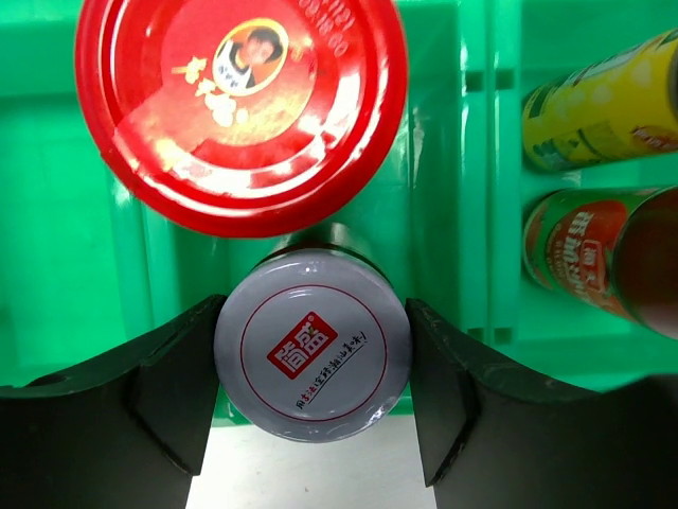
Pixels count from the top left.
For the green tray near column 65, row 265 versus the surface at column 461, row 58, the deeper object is the green tray near column 65, row 265.
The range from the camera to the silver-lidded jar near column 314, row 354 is 12.1 cm.
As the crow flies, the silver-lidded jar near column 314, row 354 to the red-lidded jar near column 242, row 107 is 7.1 cm.
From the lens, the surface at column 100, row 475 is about 6.9 cm away.
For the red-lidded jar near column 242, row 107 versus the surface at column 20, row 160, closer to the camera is the red-lidded jar near column 242, row 107.
